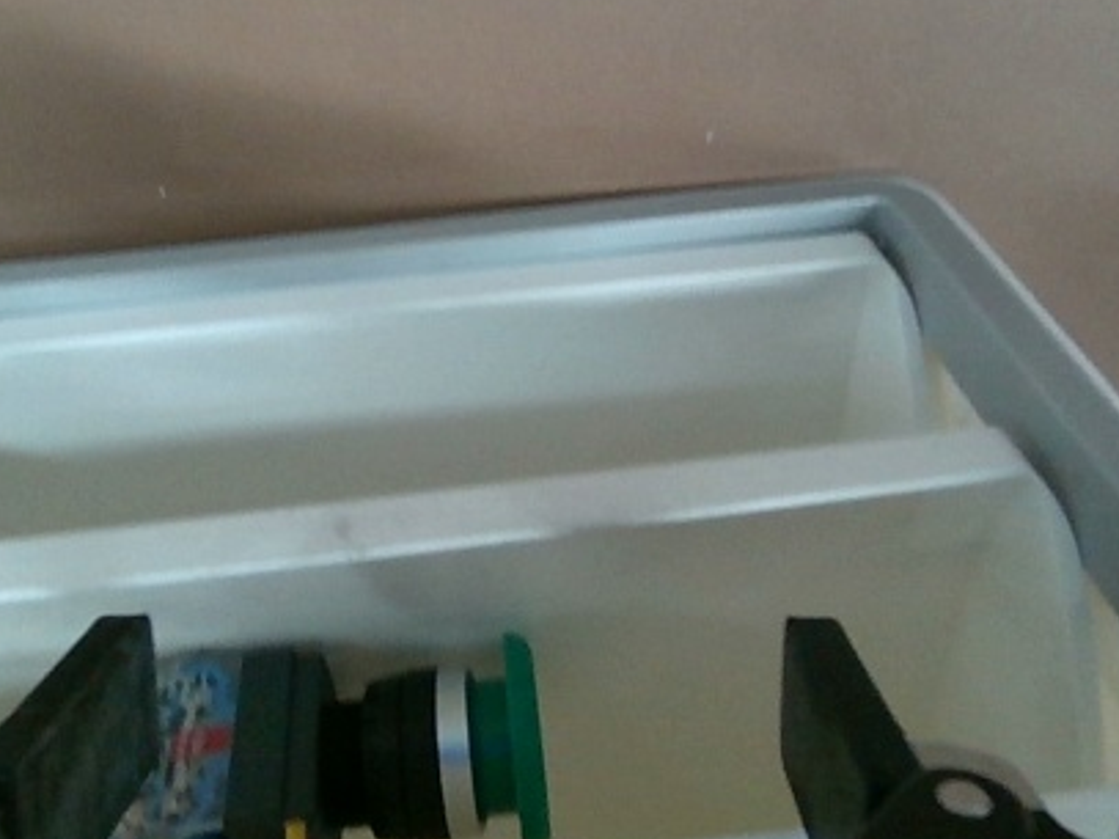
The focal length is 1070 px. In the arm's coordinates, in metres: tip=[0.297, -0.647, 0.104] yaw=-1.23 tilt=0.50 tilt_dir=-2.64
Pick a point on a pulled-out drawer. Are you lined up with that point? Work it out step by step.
Pulled-out drawer: at (336, 265)
Spot straight below the gripper: (464, 574)
Error right in the image ≈ -0.025 m
Error up in the image ≈ 0.016 m
Image right, in the arm's axes = (cos(yaw), sin(yaw)) = (cos(-1.23), sin(-1.23)) = (0.334, -0.942)
Image up, in the arm's axes = (-sin(yaw), cos(yaw)) = (0.942, 0.334)
Move = error right · image right + error up · image up = -0.025 · (0.334, -0.942) + 0.016 · (0.942, 0.334) = (0.007, 0.029) m
Target = tip + move = (0.297, -0.647) + (0.007, 0.029) = (0.304, -0.618) m
Length of the move = √(0.007² + 0.029²) = 0.030 m
Lined up (within 0.02 m)? 0.030 ≥ 0.02, so no
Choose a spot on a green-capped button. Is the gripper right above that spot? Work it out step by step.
Green-capped button: at (446, 760)
Spot straight below the gripper: (464, 574)
Error right in the image ≈ -0.005 m
Error up in the image ≈ -0.024 m
Image right, in the arm's axes = (cos(yaw), sin(yaw)) = (cos(-1.23), sin(-1.23)) = (0.334, -0.942)
Image up, in the arm's axes = (-sin(yaw), cos(yaw)) = (0.942, 0.334)
Move = error right · image right + error up · image up = -0.005 · (0.334, -0.942) + (-0.024) · (0.942, 0.334) = (-0.024, -0.003) m
Target = tip + move = (0.297, -0.647) + (-0.024, -0.003) = (0.273, -0.650) m
Length of the move = √((-0.024)² + (-0.003)²) = 0.024 m
Lined up (within 0.02 m)? 0.024 ≥ 0.02, so no
